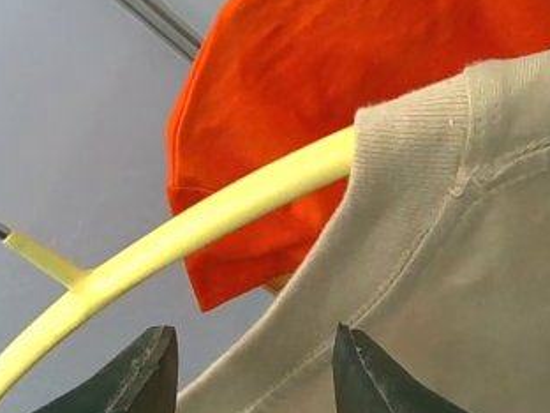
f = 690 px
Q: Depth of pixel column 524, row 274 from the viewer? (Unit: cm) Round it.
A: roughly 17cm
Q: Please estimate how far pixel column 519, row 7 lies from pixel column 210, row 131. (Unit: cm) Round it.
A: roughly 19cm
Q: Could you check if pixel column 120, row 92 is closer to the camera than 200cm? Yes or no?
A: yes
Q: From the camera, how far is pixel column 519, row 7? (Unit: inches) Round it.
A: roughly 16in
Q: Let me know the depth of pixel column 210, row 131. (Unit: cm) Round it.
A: roughly 44cm
